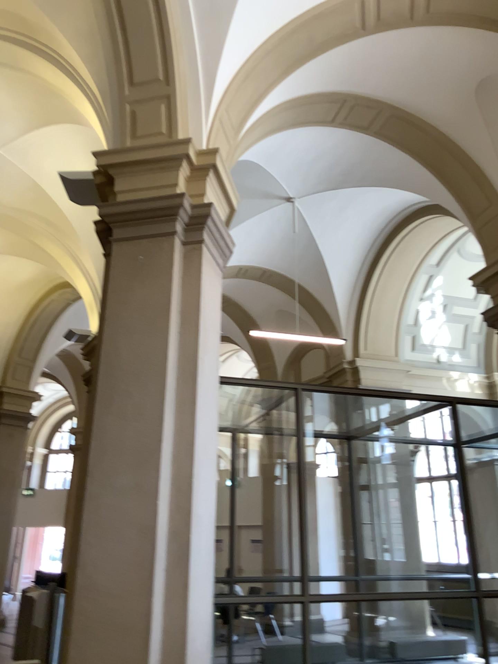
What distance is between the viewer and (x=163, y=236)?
14.6 ft

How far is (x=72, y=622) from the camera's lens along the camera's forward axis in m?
3.55

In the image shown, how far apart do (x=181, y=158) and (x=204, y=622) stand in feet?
11.6

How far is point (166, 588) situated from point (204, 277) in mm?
2359

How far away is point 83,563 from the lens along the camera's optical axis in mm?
3621

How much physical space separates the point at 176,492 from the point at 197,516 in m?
0.21

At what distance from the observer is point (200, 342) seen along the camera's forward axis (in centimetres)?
430

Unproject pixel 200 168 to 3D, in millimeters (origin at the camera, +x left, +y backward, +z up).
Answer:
(429, -4684, 1376)

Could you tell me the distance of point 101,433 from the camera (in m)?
3.95

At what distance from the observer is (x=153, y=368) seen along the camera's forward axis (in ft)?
13.2

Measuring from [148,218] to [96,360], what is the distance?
4.04 feet

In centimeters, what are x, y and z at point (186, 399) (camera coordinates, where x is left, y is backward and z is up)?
(47, -407, -51)

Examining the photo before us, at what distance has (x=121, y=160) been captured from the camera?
4.64 metres

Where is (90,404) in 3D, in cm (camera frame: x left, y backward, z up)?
(118, -407, -55)

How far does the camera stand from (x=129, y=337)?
13.6ft

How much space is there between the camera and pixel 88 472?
152 inches
